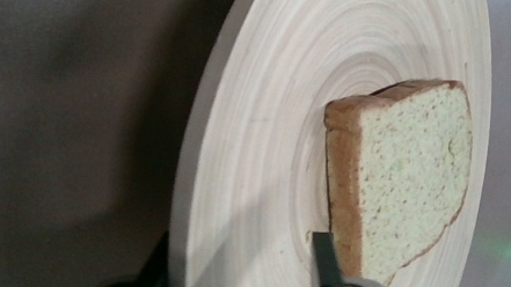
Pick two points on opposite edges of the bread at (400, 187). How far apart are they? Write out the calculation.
True size ≈ 11.1 cm
Endpoints: (396, 84), (404, 268)
Size in pixels = √((404 - 396)² + (268 - 84)²) = 184 px
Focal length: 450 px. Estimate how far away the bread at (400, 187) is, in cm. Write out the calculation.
Depth = focal length × true size / size in pixels = 450 × 11.1 / 184 = 27.1 cm
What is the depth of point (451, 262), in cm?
33.5
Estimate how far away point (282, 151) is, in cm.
19.5
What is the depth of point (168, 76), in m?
0.171
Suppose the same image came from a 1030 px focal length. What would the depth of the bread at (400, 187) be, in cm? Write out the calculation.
Depth = focal length × true size / size in pixels = 1030 × 11.1 / 184 = 62.1 cm
